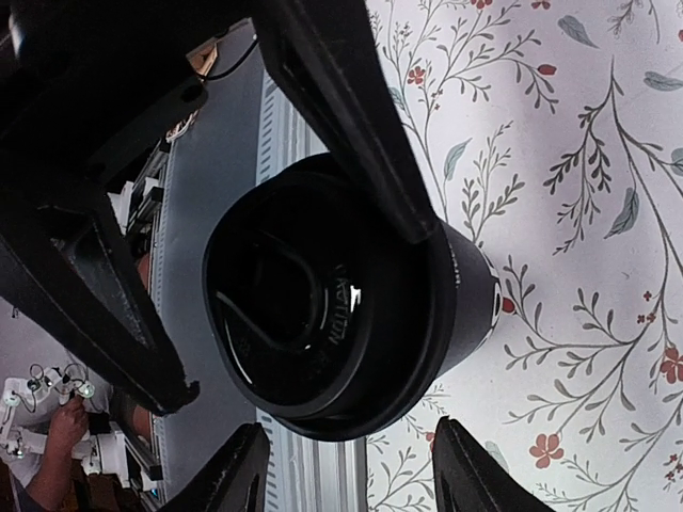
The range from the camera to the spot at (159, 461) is 22 inches.
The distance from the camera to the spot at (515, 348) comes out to 6 inches.
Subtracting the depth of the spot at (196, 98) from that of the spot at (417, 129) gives 5 inches.
